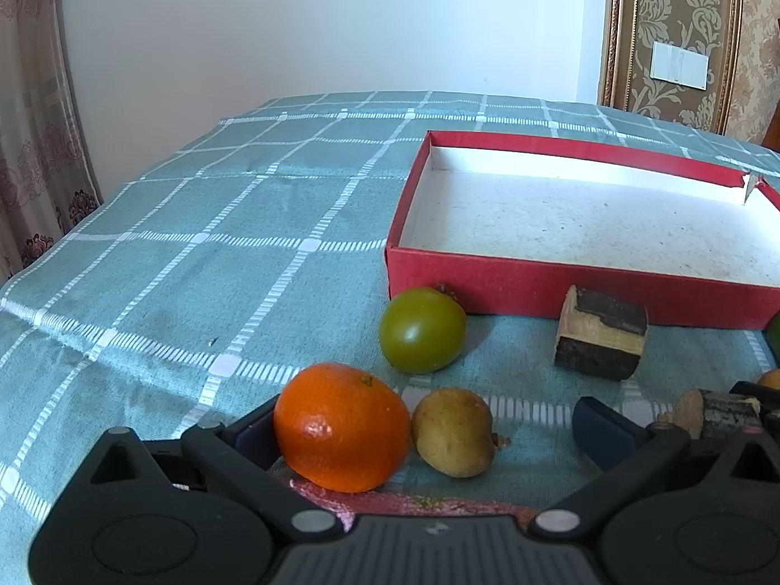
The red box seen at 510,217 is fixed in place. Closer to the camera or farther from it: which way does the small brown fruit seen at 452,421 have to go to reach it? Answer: farther
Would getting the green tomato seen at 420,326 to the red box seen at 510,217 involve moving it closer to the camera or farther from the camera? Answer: farther
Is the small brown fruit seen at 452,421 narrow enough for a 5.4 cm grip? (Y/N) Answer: Y
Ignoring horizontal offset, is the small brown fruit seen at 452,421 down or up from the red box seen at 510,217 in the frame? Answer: down
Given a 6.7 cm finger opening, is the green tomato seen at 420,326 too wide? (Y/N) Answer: N
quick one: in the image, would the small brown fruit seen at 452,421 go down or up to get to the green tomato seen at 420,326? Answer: up
